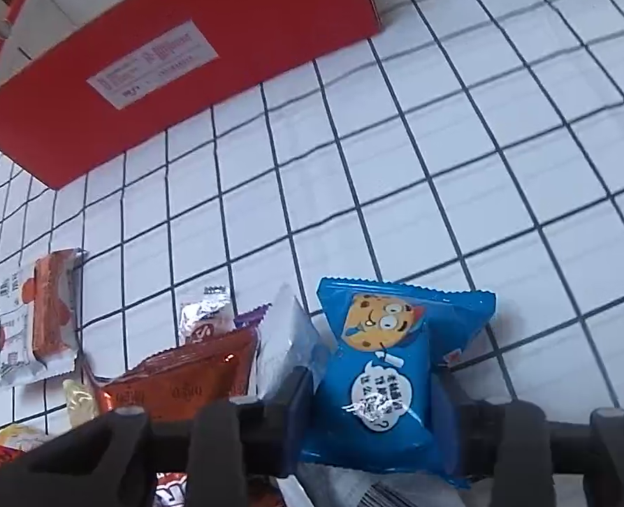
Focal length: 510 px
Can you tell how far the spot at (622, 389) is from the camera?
It's 17.2 cm away.

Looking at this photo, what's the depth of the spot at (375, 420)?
About 12.4 cm.

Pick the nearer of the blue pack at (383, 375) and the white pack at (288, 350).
The blue pack.

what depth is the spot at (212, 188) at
Roughly 30.5 cm from the viewpoint.

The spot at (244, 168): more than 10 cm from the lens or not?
Yes

